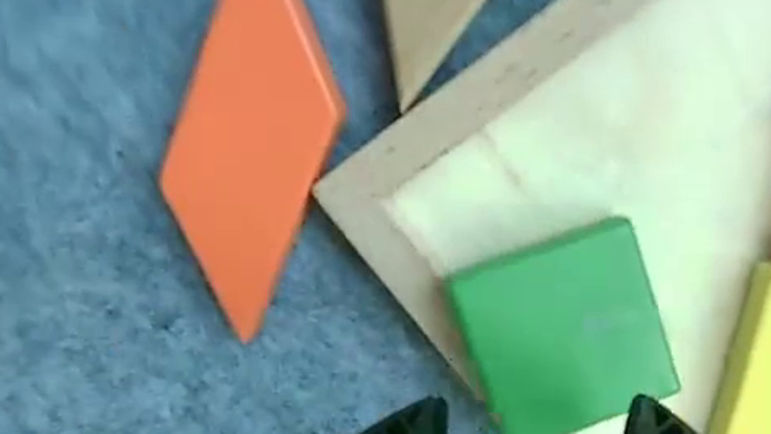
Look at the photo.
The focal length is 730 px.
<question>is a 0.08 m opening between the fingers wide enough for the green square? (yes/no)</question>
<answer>Yes.</answer>
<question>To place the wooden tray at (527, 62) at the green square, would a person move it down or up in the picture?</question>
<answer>Down.</answer>
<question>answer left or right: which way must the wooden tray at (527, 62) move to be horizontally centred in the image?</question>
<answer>Left.</answer>
